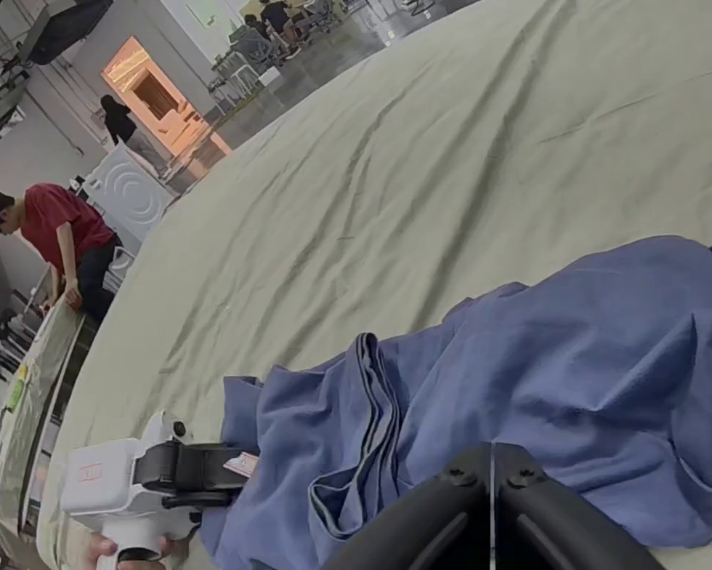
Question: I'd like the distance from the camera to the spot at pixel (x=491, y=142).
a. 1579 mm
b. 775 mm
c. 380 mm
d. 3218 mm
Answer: c

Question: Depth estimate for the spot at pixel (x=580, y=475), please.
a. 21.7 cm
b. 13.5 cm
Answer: b

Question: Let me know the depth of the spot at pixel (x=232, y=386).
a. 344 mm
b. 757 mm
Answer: a

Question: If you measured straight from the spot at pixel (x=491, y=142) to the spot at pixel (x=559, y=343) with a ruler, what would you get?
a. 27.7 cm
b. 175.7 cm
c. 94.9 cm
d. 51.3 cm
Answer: a

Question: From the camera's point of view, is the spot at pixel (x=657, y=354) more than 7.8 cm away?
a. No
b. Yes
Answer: b

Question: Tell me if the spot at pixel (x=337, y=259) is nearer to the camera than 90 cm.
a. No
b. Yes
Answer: b

